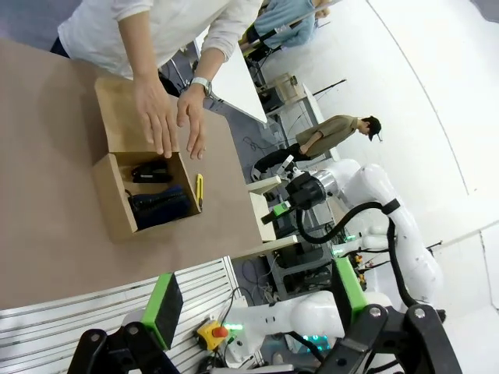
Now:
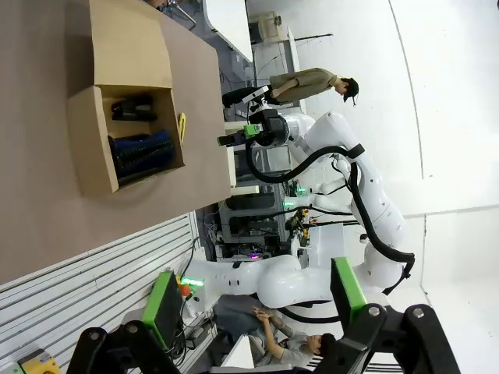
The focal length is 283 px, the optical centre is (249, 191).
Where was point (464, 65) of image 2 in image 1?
[475, 73]
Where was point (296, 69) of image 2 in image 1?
[320, 122]
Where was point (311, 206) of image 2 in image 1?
[360, 248]
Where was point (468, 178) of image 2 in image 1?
out of view
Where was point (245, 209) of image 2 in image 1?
[297, 266]
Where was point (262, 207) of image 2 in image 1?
[313, 260]
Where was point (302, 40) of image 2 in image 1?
[320, 93]
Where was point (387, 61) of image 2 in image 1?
[404, 92]
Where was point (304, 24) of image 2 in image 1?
[318, 77]
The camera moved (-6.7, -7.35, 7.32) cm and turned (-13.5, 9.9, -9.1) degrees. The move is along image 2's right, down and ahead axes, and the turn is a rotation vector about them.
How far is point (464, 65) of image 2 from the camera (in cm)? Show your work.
Same point in image 1: (475, 73)
Lens distortion: too large to triangulate
Depth ≈ 315.6 cm
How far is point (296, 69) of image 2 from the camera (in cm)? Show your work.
Same point in image 1: (320, 122)
Lens distortion: too large to triangulate
Depth ≈ 325.4 cm
